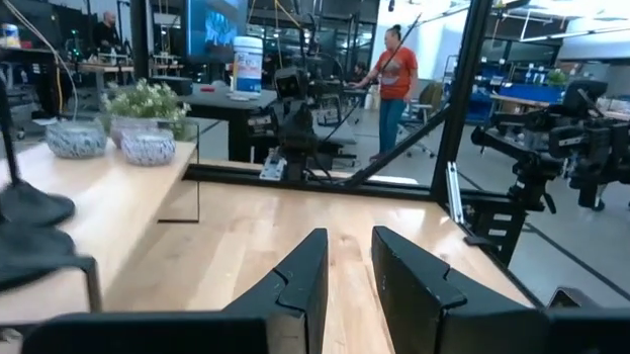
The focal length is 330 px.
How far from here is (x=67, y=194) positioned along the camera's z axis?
0.311 metres

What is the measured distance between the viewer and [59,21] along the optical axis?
3872 mm

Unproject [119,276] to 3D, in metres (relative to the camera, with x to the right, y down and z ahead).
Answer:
(-0.129, 0.066, 0.215)

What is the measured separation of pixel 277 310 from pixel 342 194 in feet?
2.437

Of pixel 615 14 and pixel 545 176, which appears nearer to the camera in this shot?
pixel 545 176

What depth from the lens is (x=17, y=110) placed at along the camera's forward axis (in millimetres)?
3707

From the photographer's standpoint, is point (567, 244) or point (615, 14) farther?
point (615, 14)

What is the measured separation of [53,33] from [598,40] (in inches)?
267.91

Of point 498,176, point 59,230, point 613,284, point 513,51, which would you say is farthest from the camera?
point 513,51

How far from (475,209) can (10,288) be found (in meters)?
0.866

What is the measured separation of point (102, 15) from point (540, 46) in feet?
19.449

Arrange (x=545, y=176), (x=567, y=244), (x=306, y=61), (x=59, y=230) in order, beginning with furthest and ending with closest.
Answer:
(x=567, y=244) → (x=545, y=176) → (x=306, y=61) → (x=59, y=230)

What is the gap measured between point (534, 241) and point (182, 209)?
293.6 cm

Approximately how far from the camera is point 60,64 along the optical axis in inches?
151.77

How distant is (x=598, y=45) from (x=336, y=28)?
3.463m

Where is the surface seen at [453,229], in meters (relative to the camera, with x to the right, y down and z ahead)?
(0.290, 0.109, 0.681)

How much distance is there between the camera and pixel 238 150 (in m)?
1.160

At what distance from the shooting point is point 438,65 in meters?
4.480

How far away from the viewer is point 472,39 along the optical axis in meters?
0.701

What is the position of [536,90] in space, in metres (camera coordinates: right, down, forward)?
(2.969, -1.159, 4.343)

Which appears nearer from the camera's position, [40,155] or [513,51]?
[40,155]

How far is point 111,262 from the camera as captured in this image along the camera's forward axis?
22.1 centimetres

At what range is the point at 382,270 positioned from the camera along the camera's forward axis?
3.66 inches
